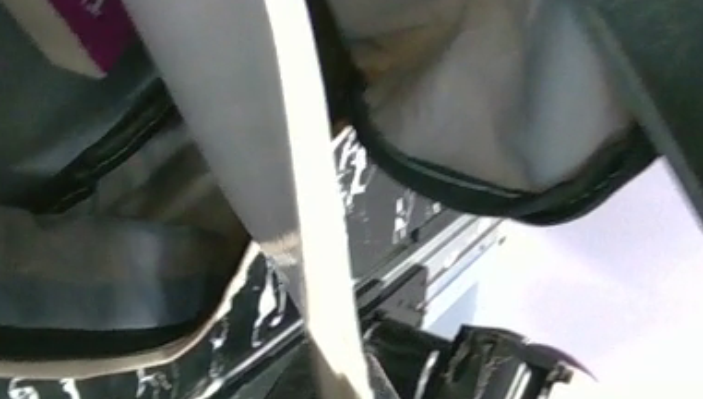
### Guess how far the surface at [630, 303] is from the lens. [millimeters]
789 millimeters or so.

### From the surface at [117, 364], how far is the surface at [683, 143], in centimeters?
Close to 16.4 centimeters.

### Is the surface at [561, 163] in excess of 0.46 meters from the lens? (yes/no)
no

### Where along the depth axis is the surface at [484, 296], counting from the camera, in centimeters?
About 85.3 centimeters from the camera.

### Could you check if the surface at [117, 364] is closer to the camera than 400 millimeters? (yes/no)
yes

